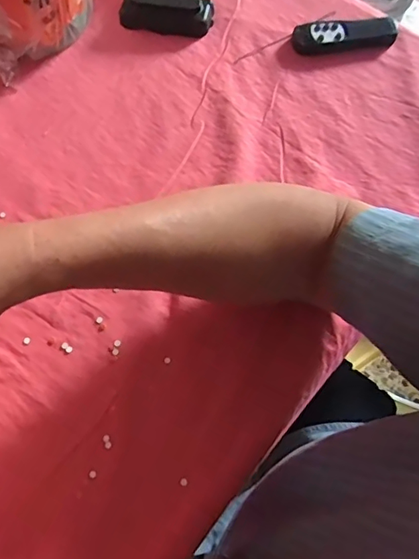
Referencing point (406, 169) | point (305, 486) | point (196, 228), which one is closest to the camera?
point (196, 228)

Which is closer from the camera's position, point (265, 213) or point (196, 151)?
point (265, 213)

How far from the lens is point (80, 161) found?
1.646ft

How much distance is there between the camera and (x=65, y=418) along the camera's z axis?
41.3cm

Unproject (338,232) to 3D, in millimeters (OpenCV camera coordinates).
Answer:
(93, -35, 371)

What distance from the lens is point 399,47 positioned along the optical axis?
0.571 meters

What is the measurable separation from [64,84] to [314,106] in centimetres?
27.6

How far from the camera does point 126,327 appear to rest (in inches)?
17.41

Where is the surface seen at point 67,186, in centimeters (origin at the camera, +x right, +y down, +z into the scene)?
(-14.3, -9.4, 49.1)

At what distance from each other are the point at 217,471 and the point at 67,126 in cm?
36.5

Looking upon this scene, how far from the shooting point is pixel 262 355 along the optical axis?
43.5 centimetres

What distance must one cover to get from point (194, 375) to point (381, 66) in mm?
406

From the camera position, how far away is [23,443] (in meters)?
0.406

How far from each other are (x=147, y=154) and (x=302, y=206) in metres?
0.204

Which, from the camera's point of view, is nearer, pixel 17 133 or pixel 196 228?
pixel 196 228

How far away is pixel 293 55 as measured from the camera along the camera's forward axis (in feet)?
1.846

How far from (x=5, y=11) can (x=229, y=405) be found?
0.439 metres

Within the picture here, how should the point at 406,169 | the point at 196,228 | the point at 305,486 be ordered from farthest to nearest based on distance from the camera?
the point at 406,169
the point at 305,486
the point at 196,228

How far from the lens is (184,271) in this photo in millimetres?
339

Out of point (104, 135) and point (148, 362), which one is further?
point (104, 135)

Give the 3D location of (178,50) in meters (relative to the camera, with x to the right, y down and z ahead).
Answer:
(-0.035, -0.264, 0.559)

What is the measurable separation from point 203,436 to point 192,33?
44.1 centimetres

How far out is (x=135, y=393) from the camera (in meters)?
0.422
